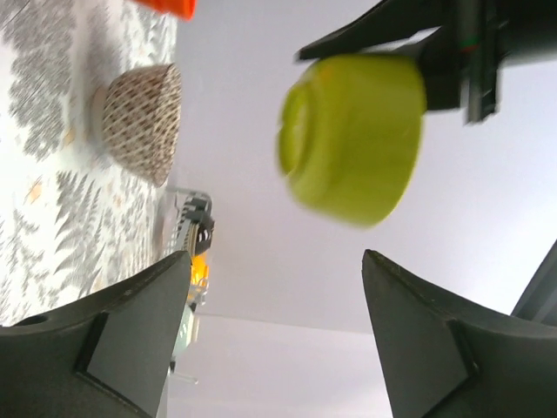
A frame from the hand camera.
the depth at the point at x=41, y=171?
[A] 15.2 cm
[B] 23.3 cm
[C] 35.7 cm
B
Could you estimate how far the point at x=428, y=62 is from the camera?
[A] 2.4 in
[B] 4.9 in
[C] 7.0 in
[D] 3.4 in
C
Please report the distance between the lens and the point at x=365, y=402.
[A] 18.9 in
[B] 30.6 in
B
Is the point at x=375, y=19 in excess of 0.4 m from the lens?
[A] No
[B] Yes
A
